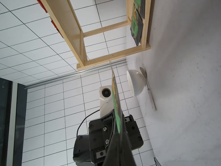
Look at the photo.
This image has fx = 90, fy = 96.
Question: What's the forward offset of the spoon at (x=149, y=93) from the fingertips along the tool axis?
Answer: 27 cm

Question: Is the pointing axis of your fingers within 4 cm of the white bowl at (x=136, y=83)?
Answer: No

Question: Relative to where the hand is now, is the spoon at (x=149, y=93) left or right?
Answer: Right

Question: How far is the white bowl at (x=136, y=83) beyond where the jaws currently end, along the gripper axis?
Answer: 29 cm

